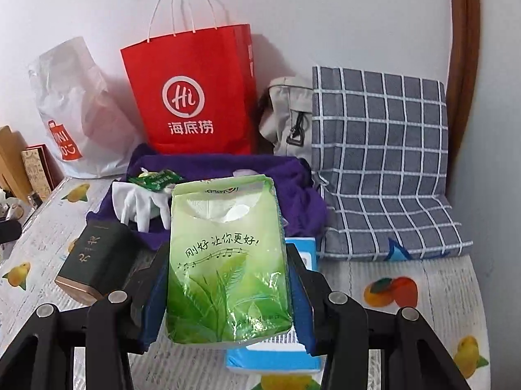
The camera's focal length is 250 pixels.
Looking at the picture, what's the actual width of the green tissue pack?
Looks like 5 cm.
